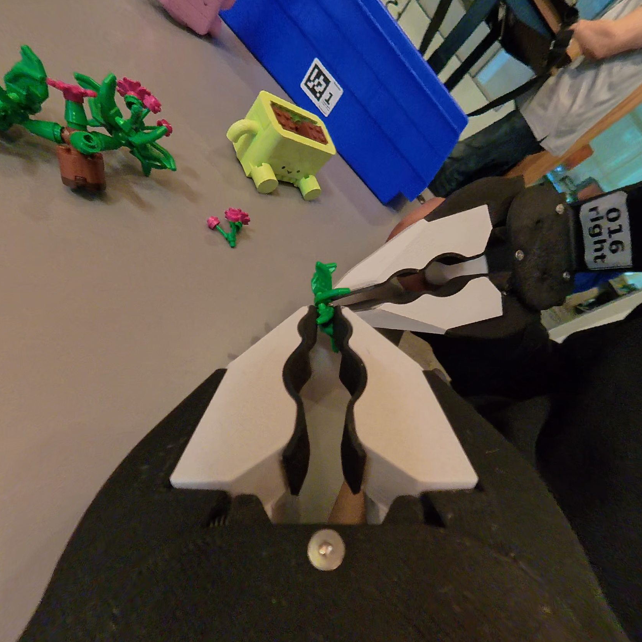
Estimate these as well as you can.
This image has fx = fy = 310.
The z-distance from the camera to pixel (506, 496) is 5.9 cm.
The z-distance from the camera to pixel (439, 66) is 135.6 cm.
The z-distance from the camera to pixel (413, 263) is 15.8 cm.
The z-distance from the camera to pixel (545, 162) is 201.8 cm.
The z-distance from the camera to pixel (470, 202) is 16.8 cm.
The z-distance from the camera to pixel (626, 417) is 17.3 cm.
